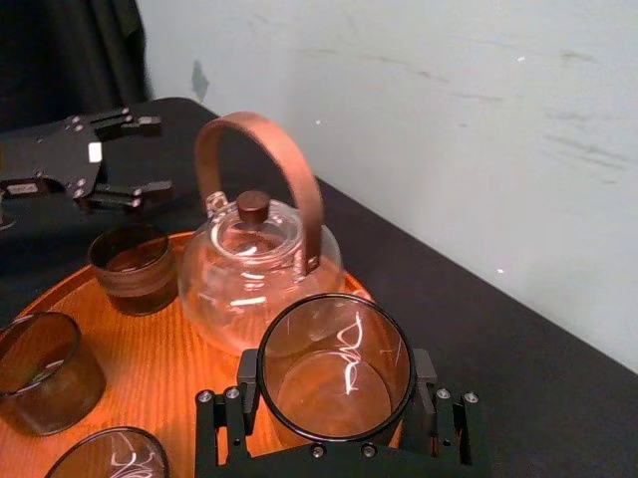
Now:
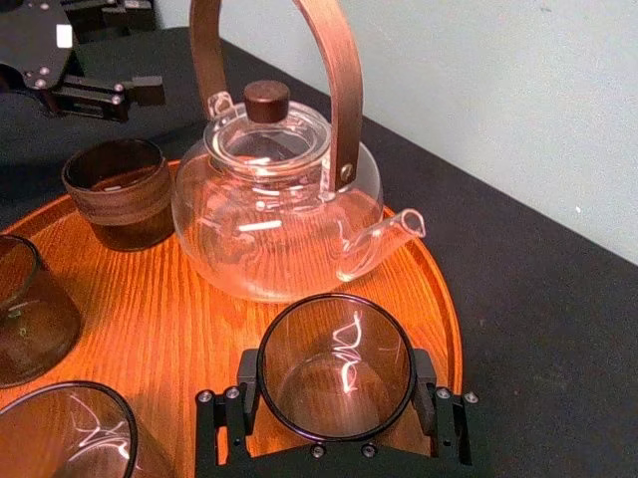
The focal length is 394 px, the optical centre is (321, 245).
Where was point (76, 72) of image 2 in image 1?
[102, 179]
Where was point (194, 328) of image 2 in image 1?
[197, 379]
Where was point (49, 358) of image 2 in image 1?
[80, 409]
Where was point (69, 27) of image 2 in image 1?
[98, 144]
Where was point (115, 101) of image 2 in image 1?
[135, 203]
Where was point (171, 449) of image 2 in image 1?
[184, 475]
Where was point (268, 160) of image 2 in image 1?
[254, 251]
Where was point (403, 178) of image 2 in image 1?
[363, 245]
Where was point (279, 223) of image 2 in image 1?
[263, 299]
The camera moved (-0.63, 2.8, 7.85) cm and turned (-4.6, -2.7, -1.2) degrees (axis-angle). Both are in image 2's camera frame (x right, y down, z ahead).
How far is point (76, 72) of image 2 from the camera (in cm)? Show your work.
Same point in image 1: (102, 179)
Lens distortion: small
With the camera's turn undone = (102, 179) rotated by (4.6, 2.7, 1.2) degrees = (124, 144)
Disparity in y = 144 - 72 = 72 px
Pixels from centre = 144 - 245 = -101 px
Depth = (focal length * move down - pixels from centre * move ahead) / disparity = (394 * 2.8 - (-101) * 7.85) / 72 = (1103.2 - (-792.85)) / 72 = 1896.05 / 72 = 26.3 cm
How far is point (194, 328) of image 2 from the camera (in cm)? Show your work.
Same point in image 1: (197, 379)
Lens distortion: small
With the camera's turn undone = (197, 379) rotated by (4.6, 2.7, 1.2) degrees = (217, 341)
Disparity in x = 217 - 194 = 23 px
Pixels from centre = 217 - 321 = -104 px
Depth = (focal length * move right - pixels from centre * move ahead) / disparity = (394 * (-0.63) - (-104) * 7.85) / 23 = (-248.22 - (-816.4)) / 23 = 568.18 / 23 = 24.7 cm
